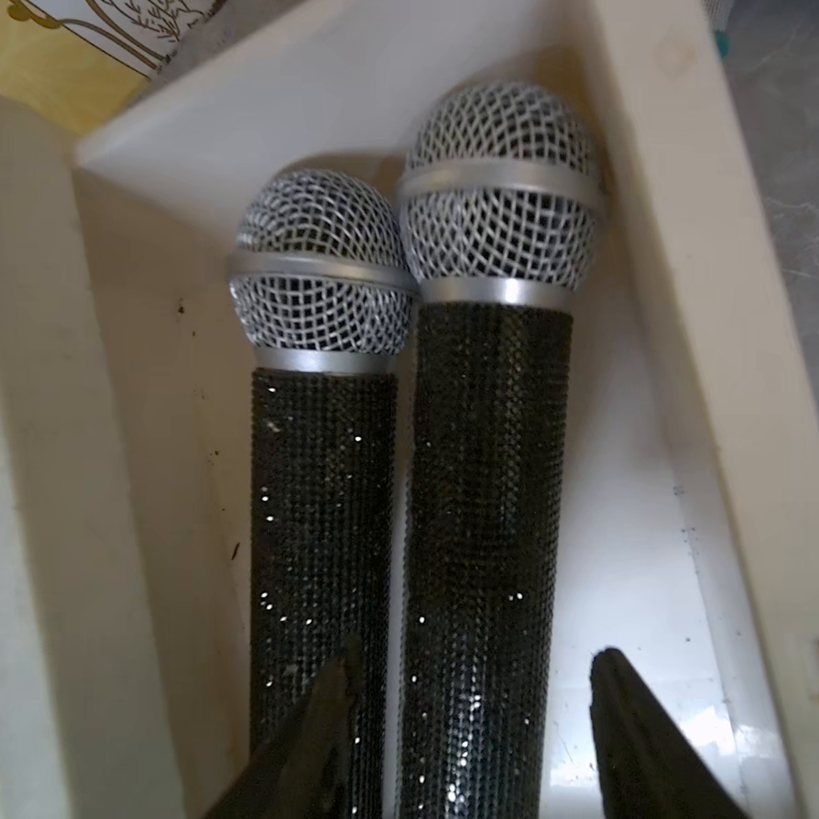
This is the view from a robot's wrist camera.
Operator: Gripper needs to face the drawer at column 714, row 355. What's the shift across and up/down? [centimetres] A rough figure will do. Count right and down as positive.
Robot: [+4, -6]
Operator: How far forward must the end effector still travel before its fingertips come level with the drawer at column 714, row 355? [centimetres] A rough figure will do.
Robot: 1
